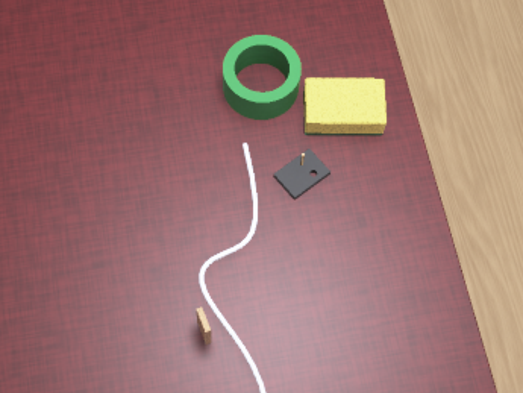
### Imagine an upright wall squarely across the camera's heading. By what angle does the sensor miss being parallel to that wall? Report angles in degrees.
66°

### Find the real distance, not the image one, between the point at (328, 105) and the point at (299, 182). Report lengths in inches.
4.5 inches

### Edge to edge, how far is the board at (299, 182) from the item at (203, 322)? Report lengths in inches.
8.2 inches

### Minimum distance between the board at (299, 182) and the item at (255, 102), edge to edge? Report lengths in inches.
2.6 inches

